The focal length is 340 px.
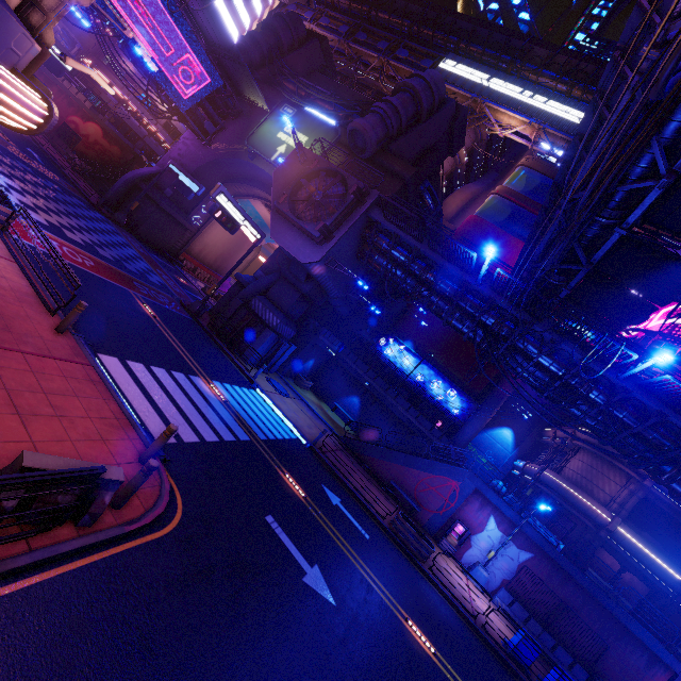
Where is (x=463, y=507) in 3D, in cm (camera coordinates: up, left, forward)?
(-1049, -774, 2145)

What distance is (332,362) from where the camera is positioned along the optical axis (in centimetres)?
3275

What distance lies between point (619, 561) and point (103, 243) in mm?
40417

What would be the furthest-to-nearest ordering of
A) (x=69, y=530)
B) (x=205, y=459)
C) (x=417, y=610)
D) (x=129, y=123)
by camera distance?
1. (x=129, y=123)
2. (x=417, y=610)
3. (x=205, y=459)
4. (x=69, y=530)

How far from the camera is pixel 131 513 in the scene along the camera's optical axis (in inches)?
254

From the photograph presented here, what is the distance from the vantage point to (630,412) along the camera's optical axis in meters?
15.5

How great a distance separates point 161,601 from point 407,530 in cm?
1315

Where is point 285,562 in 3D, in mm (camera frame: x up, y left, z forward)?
(-5849, 1445, 8977)

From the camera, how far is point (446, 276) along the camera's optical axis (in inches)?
782

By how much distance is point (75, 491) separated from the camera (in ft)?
17.3

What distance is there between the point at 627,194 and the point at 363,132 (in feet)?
60.9

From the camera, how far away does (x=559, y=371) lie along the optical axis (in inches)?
663

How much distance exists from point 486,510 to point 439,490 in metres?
2.93

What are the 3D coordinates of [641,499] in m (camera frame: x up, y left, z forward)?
(-11.21, -21.19, 24.00)

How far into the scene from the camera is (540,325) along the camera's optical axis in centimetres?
1650

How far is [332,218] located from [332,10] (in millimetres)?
58924

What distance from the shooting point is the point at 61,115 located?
133ft

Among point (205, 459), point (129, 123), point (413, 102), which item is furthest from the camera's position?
point (129, 123)

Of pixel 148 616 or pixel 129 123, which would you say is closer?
pixel 148 616

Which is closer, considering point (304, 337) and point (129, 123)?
point (304, 337)

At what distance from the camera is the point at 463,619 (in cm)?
1467

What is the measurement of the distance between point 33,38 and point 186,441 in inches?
367

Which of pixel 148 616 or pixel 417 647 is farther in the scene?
pixel 417 647
